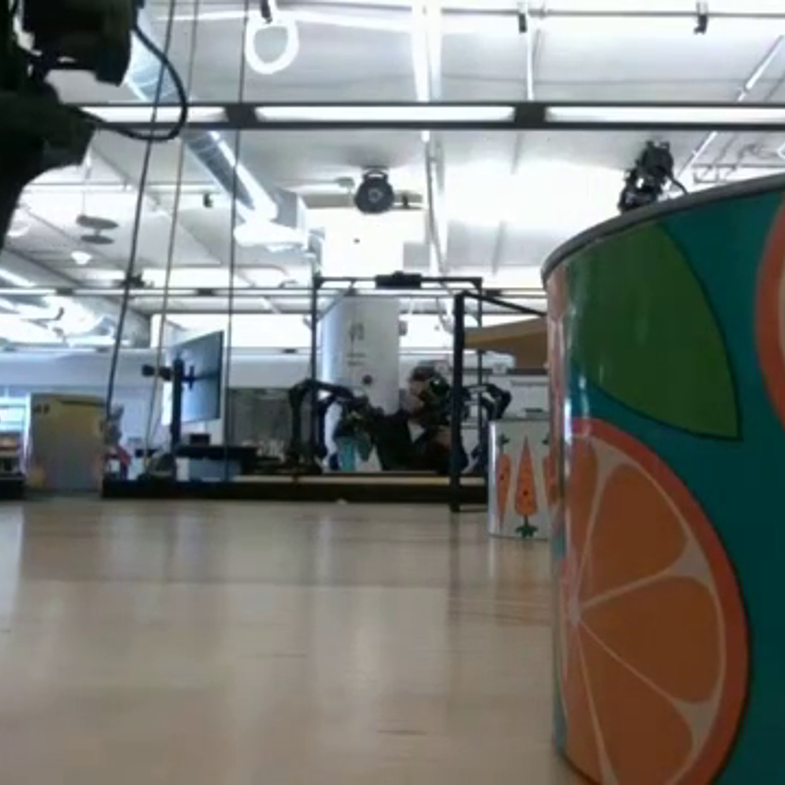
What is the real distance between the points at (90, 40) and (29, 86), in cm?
5.5
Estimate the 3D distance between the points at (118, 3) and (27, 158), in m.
0.143
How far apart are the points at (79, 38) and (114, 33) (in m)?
0.024
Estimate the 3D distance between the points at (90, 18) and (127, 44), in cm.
2.8
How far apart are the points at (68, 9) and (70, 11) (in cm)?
0.2
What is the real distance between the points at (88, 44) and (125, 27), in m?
0.029
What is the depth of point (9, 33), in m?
0.489
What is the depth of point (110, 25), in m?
0.510
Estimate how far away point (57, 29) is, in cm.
49.7
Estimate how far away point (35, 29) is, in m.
0.503
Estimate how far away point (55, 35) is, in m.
0.500
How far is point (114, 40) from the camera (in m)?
0.517
